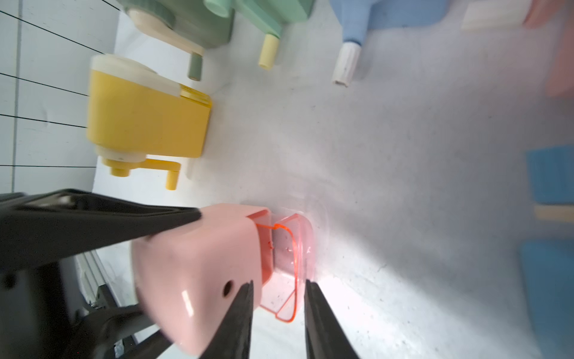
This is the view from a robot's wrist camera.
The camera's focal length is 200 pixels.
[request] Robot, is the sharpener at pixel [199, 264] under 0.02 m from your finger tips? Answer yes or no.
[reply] no
